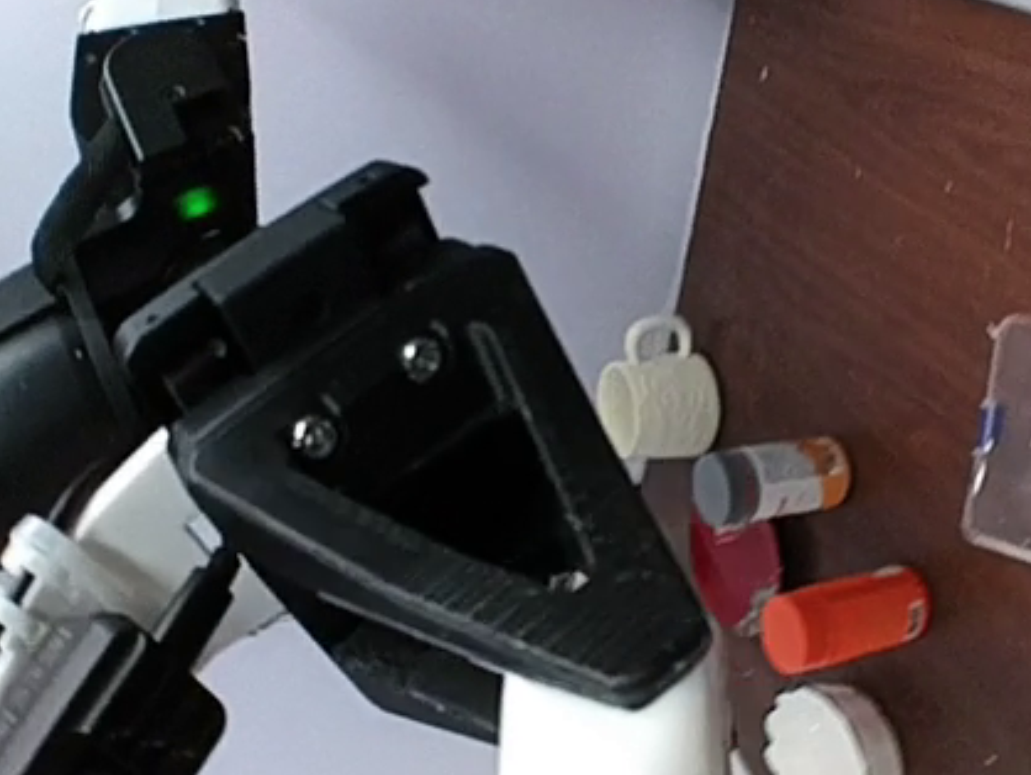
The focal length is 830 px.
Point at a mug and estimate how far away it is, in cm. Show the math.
Pixel: (657, 401)
Endpoints: (658, 317), (658, 457)
Span in pixels = 457 - 317 = 140 px
Real span ≈ 12.9 cm
Distance = focal length · real span / span in pixels = 830 · 12.9 / 140 = 76.5 cm
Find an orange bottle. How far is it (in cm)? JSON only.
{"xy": [820, 625], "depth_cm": 49.4}
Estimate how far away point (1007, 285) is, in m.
0.431
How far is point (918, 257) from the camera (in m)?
0.496
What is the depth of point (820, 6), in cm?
52.9
